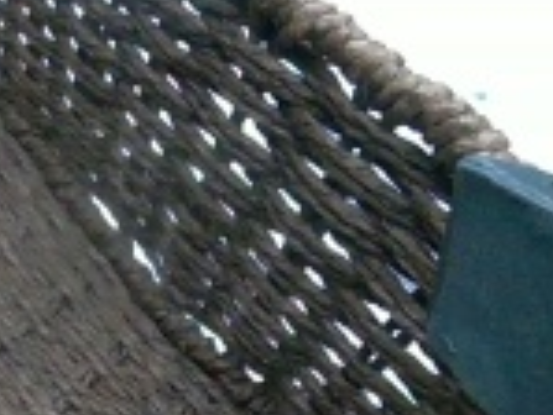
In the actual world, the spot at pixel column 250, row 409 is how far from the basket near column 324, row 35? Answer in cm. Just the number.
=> 11.5
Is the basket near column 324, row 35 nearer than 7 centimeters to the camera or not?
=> no
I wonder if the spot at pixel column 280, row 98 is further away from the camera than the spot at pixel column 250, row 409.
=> no
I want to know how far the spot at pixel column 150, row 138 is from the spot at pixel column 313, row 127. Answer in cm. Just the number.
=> 5.8
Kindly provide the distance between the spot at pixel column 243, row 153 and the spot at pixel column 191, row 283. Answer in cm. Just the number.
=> 5.2
